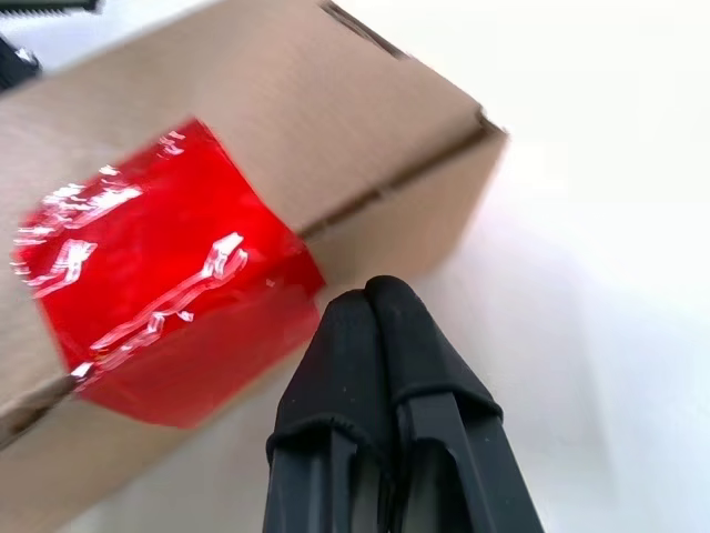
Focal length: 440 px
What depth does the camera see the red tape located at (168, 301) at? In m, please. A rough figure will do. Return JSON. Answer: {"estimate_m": 0.08}
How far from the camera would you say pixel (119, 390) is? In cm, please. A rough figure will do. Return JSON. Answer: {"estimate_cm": 7}
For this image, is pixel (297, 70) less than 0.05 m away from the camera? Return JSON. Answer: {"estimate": false}
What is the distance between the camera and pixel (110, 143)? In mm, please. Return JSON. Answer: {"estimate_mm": 98}
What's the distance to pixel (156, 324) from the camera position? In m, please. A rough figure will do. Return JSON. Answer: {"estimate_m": 0.07}
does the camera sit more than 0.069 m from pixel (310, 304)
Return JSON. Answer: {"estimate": true}
